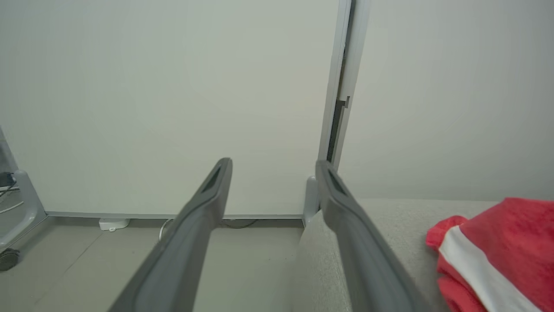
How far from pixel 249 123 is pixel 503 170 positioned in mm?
905

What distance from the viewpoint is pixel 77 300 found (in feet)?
1.740

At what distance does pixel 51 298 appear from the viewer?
0.525 m

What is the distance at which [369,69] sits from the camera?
56.7cm

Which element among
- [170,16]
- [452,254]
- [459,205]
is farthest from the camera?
[170,16]

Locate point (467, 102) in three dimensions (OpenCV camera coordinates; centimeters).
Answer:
(57.2, -15.6, 60.6)

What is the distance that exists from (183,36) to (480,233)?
0.647 metres

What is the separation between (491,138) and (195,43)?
940 mm

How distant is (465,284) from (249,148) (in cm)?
54.9

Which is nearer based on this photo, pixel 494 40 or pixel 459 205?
pixel 459 205

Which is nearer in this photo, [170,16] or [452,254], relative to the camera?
[452,254]

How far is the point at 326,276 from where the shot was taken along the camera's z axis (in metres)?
0.292

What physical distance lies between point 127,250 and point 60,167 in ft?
1.110

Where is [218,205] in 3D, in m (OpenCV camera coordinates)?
(-0.023, 0.021, 0.088)

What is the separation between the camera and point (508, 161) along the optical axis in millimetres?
695

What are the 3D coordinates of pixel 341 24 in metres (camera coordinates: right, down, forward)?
(0.166, -0.326, 0.522)

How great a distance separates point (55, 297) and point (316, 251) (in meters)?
0.722

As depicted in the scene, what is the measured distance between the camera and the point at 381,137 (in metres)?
0.653

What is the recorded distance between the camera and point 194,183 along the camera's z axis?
0.689 meters

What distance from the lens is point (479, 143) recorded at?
0.664 m

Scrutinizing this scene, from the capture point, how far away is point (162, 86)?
0.562 m

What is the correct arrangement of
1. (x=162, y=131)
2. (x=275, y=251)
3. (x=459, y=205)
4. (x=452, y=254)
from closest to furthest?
(x=452, y=254) < (x=459, y=205) < (x=162, y=131) < (x=275, y=251)

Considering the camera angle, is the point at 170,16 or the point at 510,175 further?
the point at 510,175
